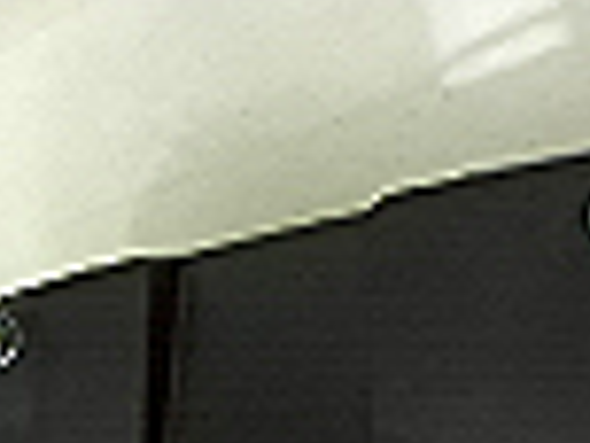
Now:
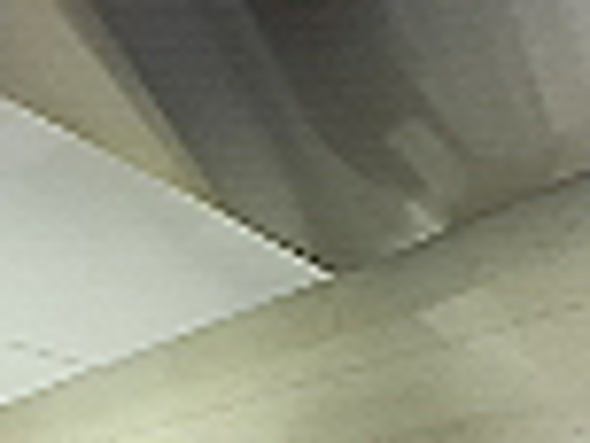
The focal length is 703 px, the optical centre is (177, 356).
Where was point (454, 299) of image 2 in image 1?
out of view
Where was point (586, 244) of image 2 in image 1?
out of view
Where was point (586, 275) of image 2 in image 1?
out of view
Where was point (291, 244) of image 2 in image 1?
out of view
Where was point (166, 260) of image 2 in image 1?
out of view
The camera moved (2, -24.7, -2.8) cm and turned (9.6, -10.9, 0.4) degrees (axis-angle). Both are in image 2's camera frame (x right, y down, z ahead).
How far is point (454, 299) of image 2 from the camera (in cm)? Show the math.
Same point in image 1: out of view, so can't triangulate
Depth ≈ 87.0 cm
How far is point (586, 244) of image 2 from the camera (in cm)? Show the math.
Same point in image 1: out of view, so can't triangulate
Depth ≈ 77.9 cm
